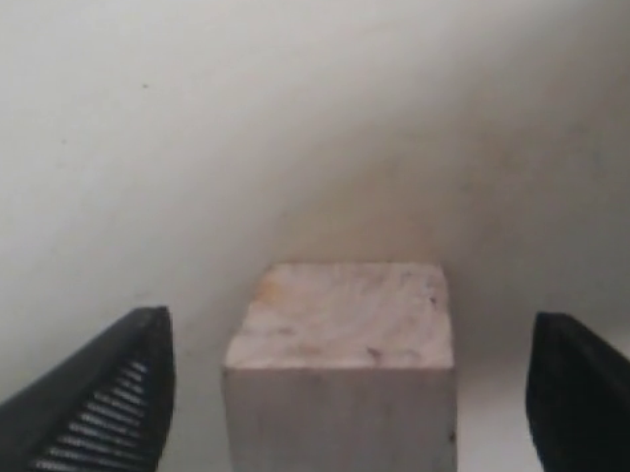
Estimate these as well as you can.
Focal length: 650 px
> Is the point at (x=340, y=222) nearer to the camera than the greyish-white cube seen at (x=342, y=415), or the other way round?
The greyish-white cube seen at (x=342, y=415)
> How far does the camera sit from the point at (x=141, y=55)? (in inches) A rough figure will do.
5 in
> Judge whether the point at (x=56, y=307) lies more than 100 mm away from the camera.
Yep
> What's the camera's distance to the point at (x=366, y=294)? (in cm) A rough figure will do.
13 cm
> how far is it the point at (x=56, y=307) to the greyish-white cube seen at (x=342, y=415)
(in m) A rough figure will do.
0.08 m
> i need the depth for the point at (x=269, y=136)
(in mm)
137 mm
